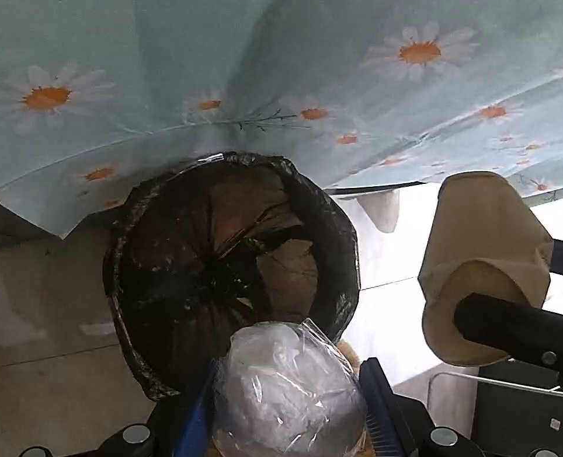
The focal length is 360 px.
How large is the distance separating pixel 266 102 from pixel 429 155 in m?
0.25

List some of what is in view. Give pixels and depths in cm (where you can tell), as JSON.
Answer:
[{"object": "bin", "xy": [232, 279], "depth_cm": 46.0}, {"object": "daisy-printed tablecloth", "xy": [232, 32], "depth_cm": 13.4}, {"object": "crumpled clear plastic wrapper", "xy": [287, 413]}]

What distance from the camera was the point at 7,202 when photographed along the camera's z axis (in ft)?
0.74

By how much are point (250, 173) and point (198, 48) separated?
22.0 centimetres

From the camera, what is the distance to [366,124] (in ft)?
0.89

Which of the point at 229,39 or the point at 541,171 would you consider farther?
the point at 541,171

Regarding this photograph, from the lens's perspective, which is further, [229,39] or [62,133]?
[62,133]

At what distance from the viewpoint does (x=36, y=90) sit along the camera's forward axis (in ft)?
0.41

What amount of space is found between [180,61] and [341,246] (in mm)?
267

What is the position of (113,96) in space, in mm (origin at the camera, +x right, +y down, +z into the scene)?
(-85, -69, 161)

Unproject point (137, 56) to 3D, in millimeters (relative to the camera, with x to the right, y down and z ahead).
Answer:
(-61, -75, 134)

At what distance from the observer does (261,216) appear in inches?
16.62

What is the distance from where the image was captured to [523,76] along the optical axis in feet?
0.58

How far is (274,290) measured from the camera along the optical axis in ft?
1.46

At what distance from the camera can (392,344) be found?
40.86 inches

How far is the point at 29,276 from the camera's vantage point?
2.188 feet

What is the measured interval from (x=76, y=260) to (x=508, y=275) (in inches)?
31.91

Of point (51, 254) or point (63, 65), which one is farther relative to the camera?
point (51, 254)
